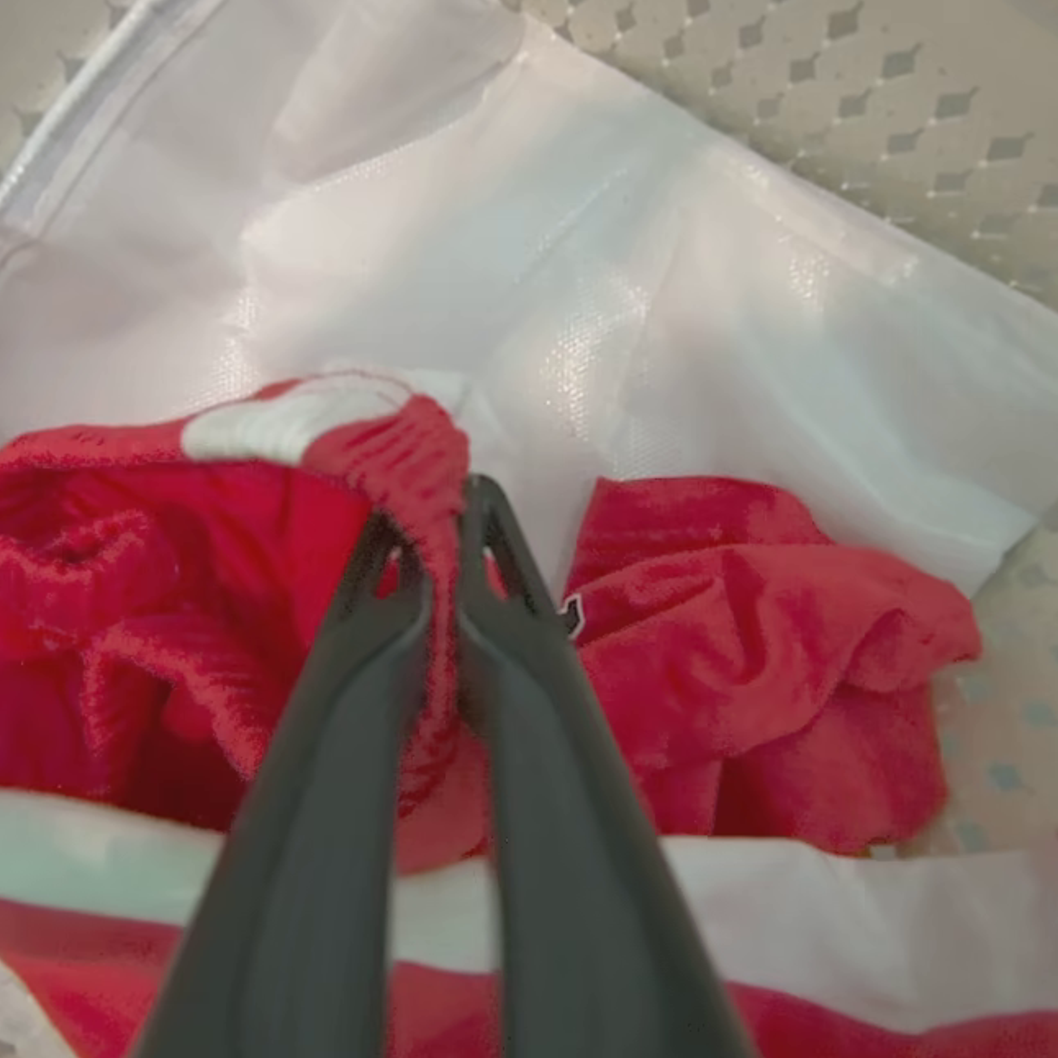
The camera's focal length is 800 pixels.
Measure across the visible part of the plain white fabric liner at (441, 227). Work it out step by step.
Actual size ~ 23.3 cm
Opposite edges: (11, 169), (1044, 309)
Size in pixels = sqrt((1044 - 11)**2 + (309 - 169)**2) = 1042 px
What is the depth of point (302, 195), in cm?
23.7
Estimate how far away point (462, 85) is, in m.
0.224
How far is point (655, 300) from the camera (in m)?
0.213
